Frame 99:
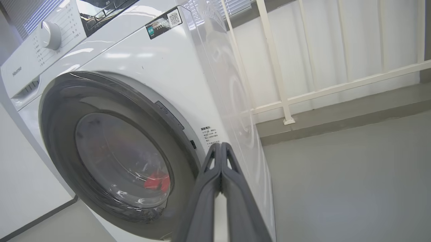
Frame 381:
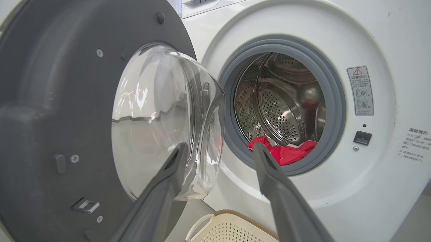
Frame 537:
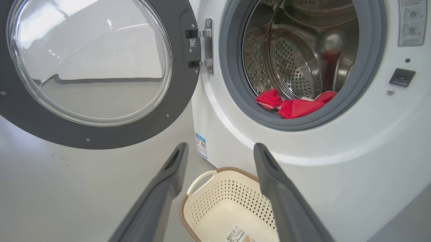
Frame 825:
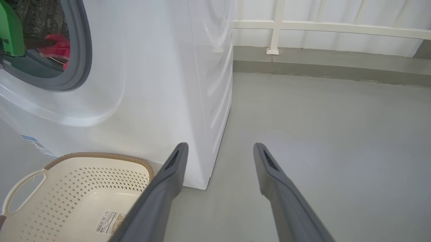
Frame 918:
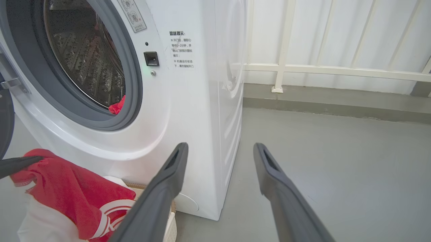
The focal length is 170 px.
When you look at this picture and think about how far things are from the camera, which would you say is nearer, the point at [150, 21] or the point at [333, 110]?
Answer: The point at [150, 21].
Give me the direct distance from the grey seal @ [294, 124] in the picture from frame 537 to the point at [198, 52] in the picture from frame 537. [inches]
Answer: 11.7 inches.
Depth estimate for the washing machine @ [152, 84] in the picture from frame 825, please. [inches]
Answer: 8.5 inches.
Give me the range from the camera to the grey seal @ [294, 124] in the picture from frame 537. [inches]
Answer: 13.7 inches.
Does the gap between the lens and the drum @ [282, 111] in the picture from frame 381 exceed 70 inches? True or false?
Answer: False.
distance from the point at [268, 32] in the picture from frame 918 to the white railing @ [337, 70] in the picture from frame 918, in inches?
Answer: 16.5 inches.
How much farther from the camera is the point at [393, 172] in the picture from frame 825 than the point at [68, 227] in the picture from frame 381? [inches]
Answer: 11.8 inches.
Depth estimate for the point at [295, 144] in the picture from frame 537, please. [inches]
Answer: 14.4 inches.
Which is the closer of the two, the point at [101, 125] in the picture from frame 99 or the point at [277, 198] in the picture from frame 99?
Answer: The point at [101, 125] in the picture from frame 99.
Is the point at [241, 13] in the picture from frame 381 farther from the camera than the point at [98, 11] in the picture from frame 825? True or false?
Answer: True.
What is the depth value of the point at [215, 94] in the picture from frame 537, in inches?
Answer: 20.0 inches.
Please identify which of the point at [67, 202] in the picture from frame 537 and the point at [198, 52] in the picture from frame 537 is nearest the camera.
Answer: The point at [198, 52] in the picture from frame 537.
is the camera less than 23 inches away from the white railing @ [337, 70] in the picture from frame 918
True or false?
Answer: False.
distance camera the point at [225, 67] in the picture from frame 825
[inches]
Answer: 17.3 inches.
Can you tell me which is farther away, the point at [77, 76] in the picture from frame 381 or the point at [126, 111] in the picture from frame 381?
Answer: The point at [126, 111] in the picture from frame 381.
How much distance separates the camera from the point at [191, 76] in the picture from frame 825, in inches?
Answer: 8.7 inches.
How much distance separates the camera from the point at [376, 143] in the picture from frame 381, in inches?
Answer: 10.2 inches.
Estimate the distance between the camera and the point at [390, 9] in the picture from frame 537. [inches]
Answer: 7.5 inches.
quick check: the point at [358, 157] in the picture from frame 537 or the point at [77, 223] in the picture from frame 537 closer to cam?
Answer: The point at [358, 157] in the picture from frame 537.
